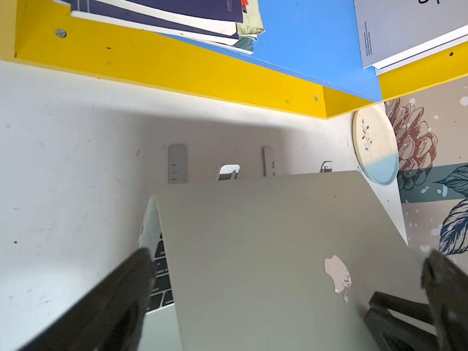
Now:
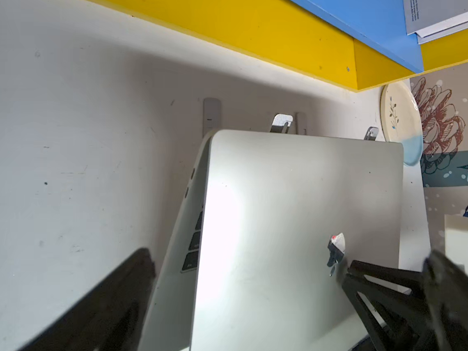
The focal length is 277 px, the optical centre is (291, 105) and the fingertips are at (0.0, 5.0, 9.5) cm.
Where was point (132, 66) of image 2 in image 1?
[98, 125]
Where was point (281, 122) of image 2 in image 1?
[229, 171]
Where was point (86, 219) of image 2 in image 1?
[53, 271]
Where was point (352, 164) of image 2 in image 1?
[310, 196]
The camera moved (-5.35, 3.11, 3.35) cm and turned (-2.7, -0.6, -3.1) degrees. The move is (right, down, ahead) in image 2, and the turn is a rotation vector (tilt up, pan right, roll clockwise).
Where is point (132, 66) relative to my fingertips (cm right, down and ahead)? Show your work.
Match in image 1: (98, 125)
Lens distortion: small, but non-square pixels can throw off triangulation
Depth by eye ≈ 28.5 cm
Right of the camera ≈ -16.4 cm
Down from the camera ≈ -3.7 cm
Offset = (right, down, depth) - fingertips = (-16.4, -3.7, 28.5) - (0.0, 5.0, 9.5) = (-16.4, -8.7, 19.0) cm
Between the fingers? no
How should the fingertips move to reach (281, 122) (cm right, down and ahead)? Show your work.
Match in image 1: (229, 171)
Lens distortion: small
With the camera's turn undone = (229, 171) rotated by (2.7, 0.6, 3.1) degrees = (230, 154)
Disparity in x = 230 - 281 = -51 px
Pixels from centre = 230 - 291 = -61 px
Depth = (focal length * move right - pixels from centre * move ahead) / disparity = (277 * (-5.35) - (-61) * 3.35) / (-51) = (-1481.95 - (-204.35)) / (-51) = -1277.6 / (-51) = 25.1 cm
Right of the camera = (x - centre x) * depth / focal length = (281 - 291) * 25.1 / 277 = -0.9 cm
Down from the camera = (y - centre y) * depth / focal length = (122 - 105) * 25.1 / 277 = 1.5 cm
Offset = (right, down, depth) - fingertips = (-0.9, 1.5, 25.1) - (0.0, 5.0, 9.5) = (-0.9, -3.5, 15.6) cm
Between the fingers? no
